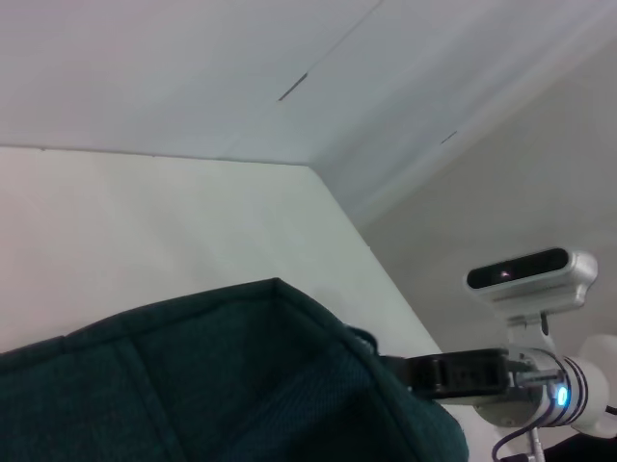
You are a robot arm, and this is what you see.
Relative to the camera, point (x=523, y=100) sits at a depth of 52.5 inches.
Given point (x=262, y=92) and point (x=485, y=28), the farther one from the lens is point (x=485, y=28).
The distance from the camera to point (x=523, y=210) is 55.9 inches.
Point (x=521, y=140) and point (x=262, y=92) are 38.4 inches apart.
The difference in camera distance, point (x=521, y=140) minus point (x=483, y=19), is 25.1 inches.
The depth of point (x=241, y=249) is 23.9 inches.
